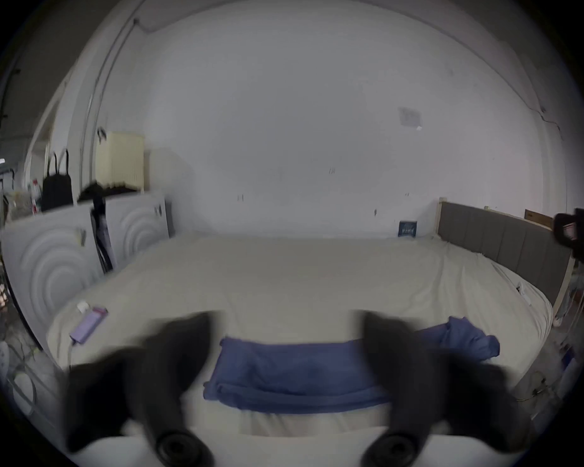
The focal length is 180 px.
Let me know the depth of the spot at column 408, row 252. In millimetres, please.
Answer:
873 mm
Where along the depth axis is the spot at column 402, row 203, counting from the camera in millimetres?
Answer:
1207 mm
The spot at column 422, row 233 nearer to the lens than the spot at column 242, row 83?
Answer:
no
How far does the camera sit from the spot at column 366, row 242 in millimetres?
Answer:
1079 mm
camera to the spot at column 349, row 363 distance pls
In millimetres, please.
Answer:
291 mm
